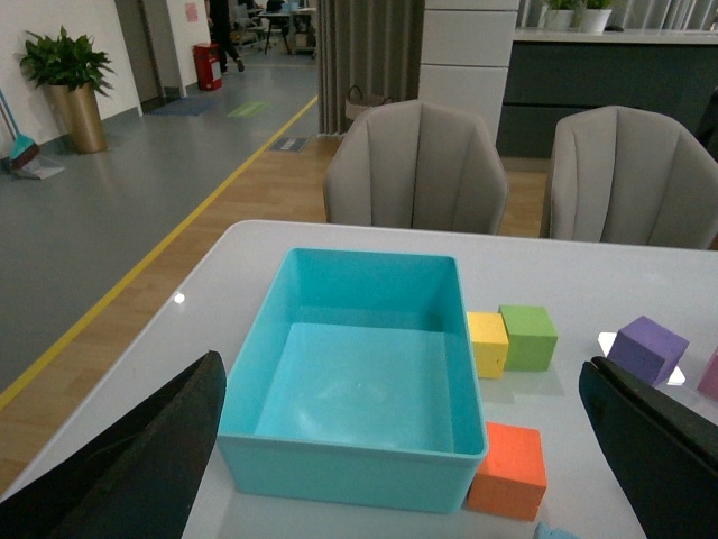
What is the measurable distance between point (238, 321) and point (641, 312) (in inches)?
24.34

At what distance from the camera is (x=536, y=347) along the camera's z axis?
1.812 feet

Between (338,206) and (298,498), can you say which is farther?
(338,206)

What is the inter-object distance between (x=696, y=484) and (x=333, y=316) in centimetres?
60.9

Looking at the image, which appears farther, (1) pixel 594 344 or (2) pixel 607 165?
(2) pixel 607 165

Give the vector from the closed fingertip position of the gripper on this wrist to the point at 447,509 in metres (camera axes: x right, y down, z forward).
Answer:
(0.073, 0.194, 0.310)

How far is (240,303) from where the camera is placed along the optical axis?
2.329 feet

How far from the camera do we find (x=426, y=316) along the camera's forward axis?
2.197 feet

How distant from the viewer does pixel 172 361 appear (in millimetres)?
600

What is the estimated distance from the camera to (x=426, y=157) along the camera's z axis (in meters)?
1.022

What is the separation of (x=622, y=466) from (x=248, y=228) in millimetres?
911

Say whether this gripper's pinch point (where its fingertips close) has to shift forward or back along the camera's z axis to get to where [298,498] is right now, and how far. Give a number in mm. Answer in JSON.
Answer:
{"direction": "forward", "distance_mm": 331}

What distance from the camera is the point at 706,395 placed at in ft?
1.772

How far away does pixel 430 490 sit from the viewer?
0.393 m

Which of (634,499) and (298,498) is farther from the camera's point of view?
(298,498)

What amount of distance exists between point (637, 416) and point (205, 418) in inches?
3.26

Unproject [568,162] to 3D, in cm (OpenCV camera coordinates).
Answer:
(46.6, -25.2, 98.8)

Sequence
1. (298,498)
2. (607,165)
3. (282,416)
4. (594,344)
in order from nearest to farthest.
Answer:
(298,498) → (282,416) → (594,344) → (607,165)

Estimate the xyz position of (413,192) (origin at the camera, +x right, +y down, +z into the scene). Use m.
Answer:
(0.130, -0.198, 1.064)

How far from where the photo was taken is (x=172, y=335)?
646mm

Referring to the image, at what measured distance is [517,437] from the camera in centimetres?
42.0

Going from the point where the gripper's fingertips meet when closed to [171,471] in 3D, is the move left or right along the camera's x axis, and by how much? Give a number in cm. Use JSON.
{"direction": "left", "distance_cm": 4.2}

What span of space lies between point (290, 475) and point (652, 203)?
1.013 m

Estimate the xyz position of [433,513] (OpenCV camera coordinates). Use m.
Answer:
(0.071, 0.226, 0.423)

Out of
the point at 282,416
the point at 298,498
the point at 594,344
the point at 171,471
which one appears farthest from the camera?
the point at 594,344

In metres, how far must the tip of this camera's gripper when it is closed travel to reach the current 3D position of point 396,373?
0.486

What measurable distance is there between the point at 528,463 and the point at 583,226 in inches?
30.96
